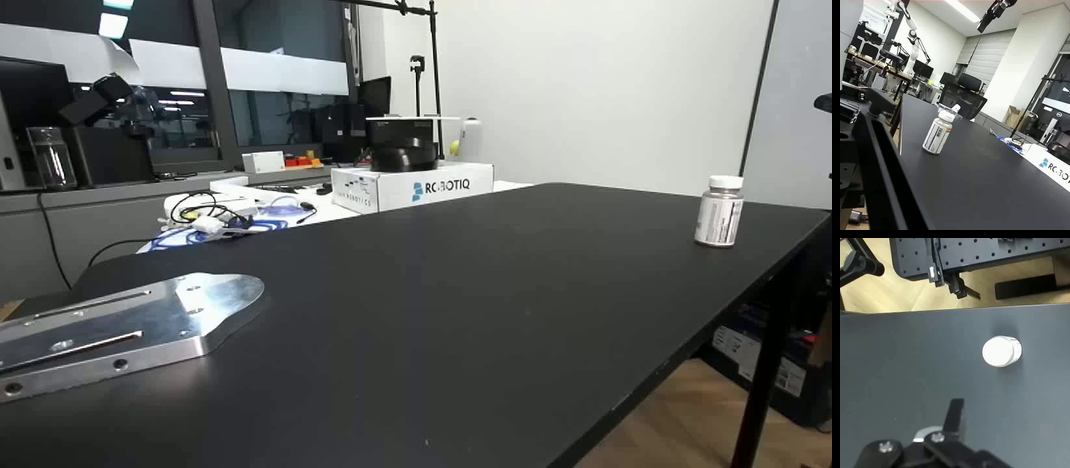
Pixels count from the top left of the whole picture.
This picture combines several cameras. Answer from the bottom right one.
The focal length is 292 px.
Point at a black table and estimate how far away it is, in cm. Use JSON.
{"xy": [893, 364], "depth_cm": 62.0}
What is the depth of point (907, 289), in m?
1.41
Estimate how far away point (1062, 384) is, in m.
0.54
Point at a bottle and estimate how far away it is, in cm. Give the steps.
Pixel: (1000, 351)
Opposite edges: (1002, 335), (1002, 367)
Size in the image = 367 - 335 = 32 px
Physical size ≈ 4.9 cm
Depth = focal length × physical size / size in the image = 292 × 4.9 / 32 = 44.7 cm
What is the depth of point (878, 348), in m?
0.62
